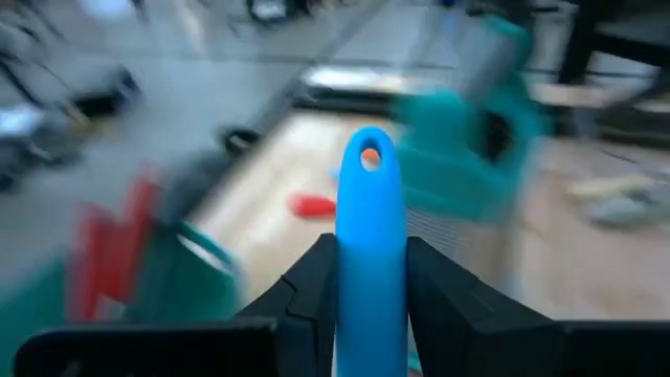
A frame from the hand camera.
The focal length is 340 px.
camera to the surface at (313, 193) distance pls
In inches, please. 19.8 inches
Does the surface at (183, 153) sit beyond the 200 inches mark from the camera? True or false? false
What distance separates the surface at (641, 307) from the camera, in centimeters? 31.9 centimeters
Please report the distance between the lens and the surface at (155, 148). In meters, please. 2.240 meters
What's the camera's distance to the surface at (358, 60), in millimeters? 2845 millimeters
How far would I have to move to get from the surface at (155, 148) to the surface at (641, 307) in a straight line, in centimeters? 247.0 centimeters
